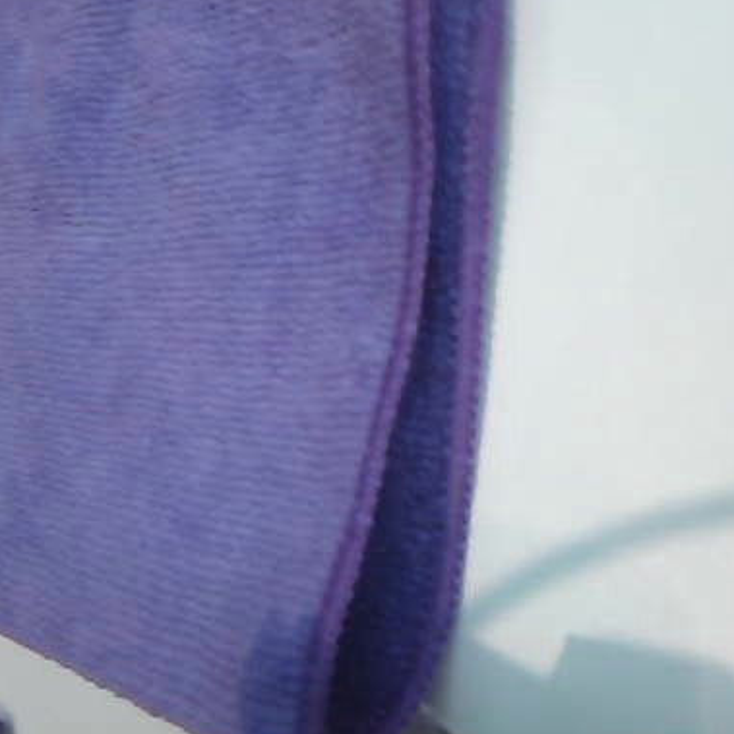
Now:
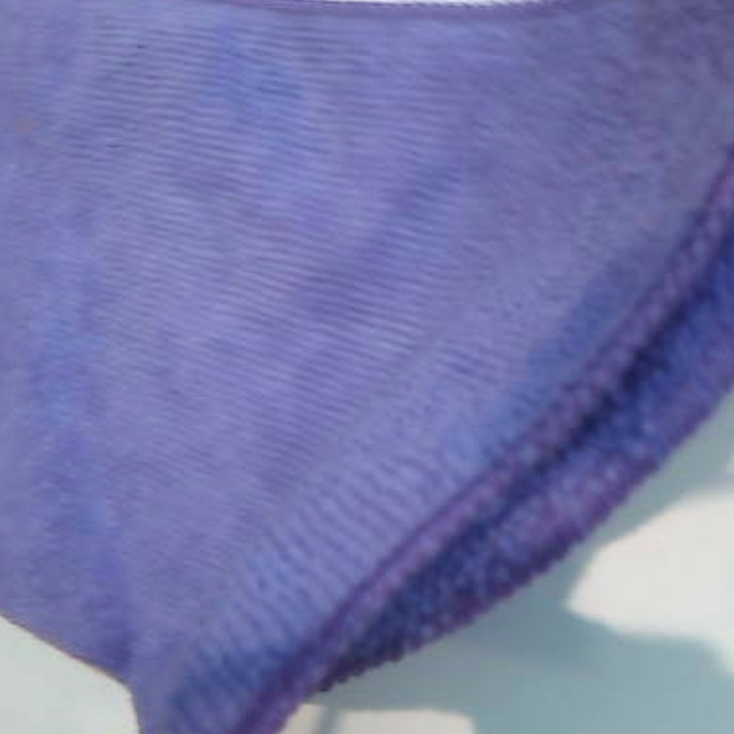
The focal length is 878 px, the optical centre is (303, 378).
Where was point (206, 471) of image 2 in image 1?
[78, 535]
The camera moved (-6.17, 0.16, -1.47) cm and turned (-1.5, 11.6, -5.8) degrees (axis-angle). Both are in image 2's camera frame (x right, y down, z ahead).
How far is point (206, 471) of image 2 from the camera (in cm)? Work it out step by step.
In image 1: (78, 535)
Lens distortion: small
Corrected for the turn = (78, 535) rotated by (1.5, -11.6, 5.8) degrees = (-138, 488)
Shift in x = -138 - 206 = -344 px
Pixels from centre = -138 - 303 = -441 px
Depth = (focal length × move right - pixels from centre × move ahead) / shift = (878 × (-6.17) - (-441) × (-1.47)) / (-344) = (-5417.26 - 648.27) / (-344) = -6065.53 / (-344) = 17.6 cm
